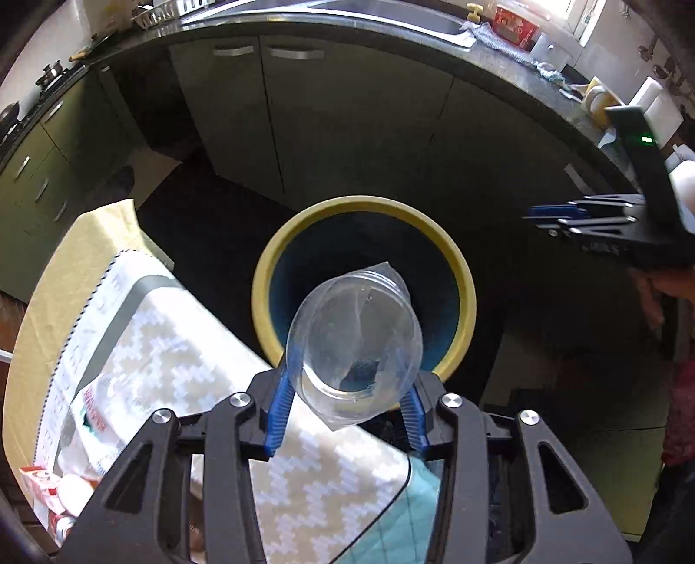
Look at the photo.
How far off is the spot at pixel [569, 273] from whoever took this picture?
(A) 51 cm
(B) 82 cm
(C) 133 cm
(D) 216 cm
A
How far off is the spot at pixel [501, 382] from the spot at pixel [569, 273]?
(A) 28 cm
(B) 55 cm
B
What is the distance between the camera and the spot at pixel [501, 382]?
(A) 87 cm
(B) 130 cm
A
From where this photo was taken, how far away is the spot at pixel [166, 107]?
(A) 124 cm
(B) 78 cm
B
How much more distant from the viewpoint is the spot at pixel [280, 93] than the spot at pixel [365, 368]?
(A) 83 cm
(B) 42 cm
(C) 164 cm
B
